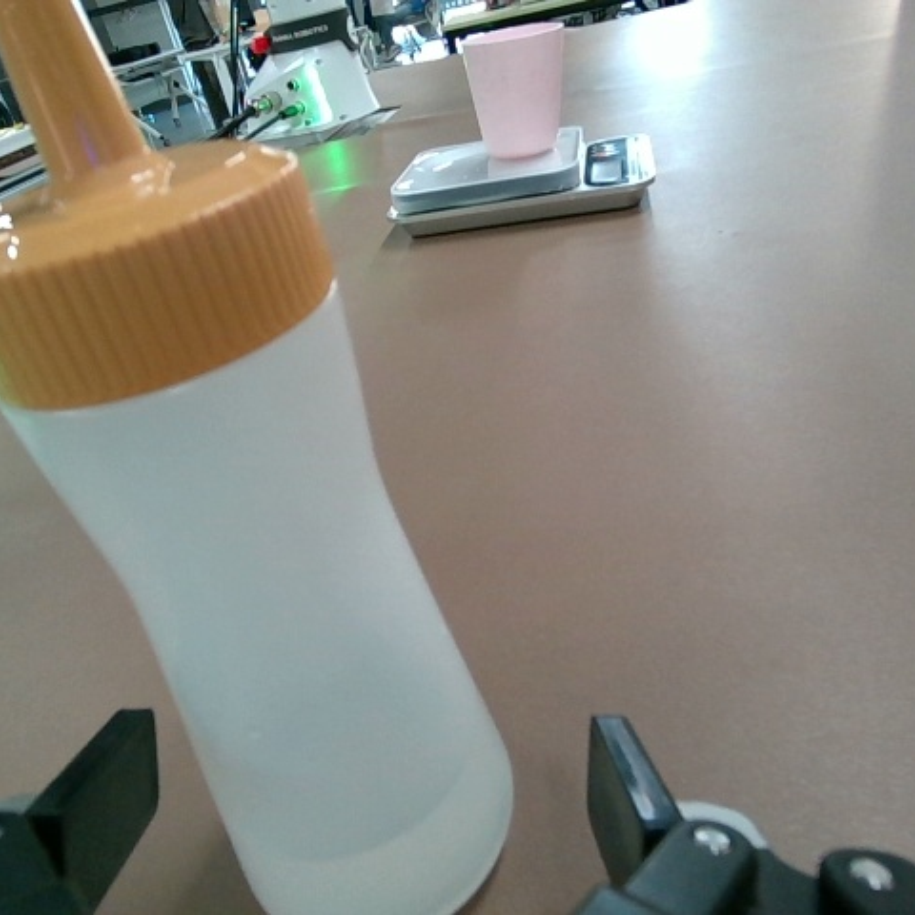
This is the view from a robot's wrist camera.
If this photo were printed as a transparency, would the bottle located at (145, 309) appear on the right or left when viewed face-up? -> Left.
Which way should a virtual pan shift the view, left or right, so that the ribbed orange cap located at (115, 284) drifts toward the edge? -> Right.
